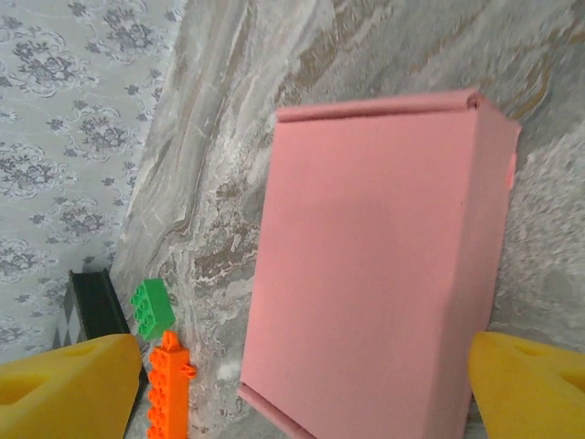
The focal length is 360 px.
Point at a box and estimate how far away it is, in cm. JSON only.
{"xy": [387, 201], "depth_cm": 13.6}
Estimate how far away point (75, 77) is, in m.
0.362
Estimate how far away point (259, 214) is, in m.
0.257
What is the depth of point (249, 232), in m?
0.264
